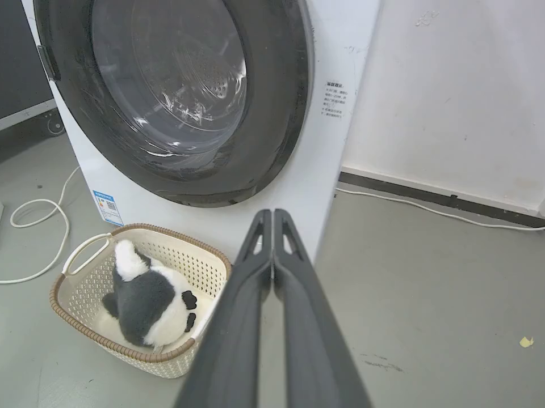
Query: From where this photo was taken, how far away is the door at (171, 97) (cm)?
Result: approximately 51.8 centimetres
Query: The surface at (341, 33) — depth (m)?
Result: approximately 0.334 metres
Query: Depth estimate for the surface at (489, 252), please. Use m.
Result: approximately 0.825 metres
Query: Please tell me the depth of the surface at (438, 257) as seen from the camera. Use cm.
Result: approximately 80.2 centimetres
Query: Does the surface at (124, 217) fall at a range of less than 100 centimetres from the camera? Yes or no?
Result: yes
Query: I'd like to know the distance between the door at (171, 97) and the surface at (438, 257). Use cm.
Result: approximately 80.6 centimetres
